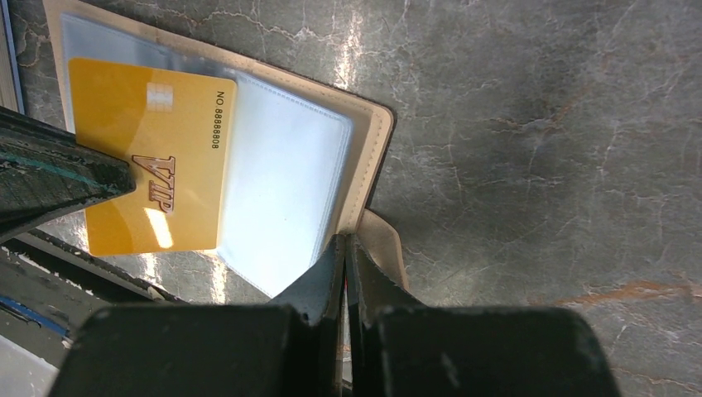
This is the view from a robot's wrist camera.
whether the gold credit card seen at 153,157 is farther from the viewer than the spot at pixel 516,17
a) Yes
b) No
a) Yes
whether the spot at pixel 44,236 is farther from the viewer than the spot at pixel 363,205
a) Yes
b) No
a) Yes
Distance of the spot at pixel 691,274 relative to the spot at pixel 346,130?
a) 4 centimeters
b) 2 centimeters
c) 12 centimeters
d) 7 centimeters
c) 12 centimeters
